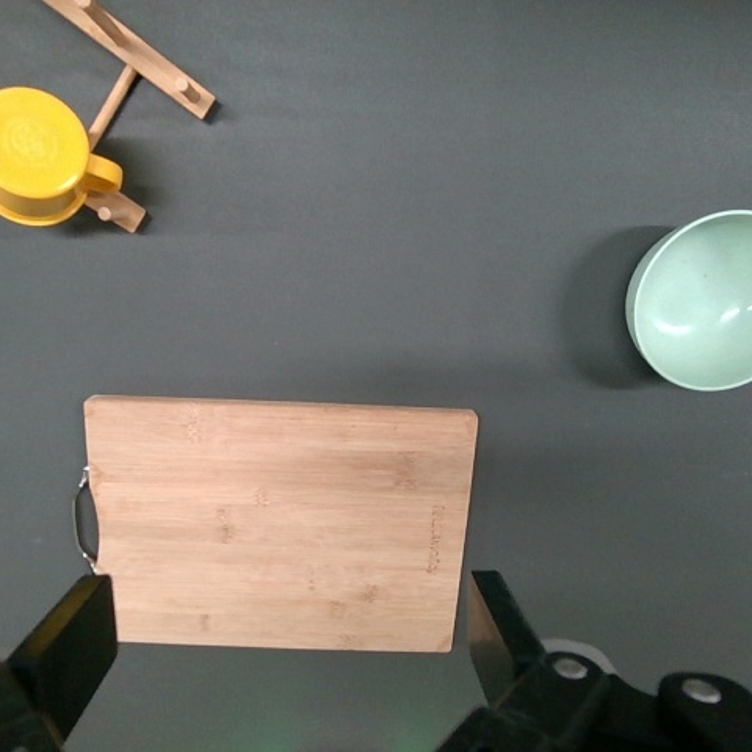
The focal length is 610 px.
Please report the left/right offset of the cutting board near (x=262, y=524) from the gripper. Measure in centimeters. left: 5.2 cm
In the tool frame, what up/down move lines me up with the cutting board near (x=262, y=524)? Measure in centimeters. down: 9.5 cm
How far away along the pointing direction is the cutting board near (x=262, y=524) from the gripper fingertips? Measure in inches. about 14.4 in
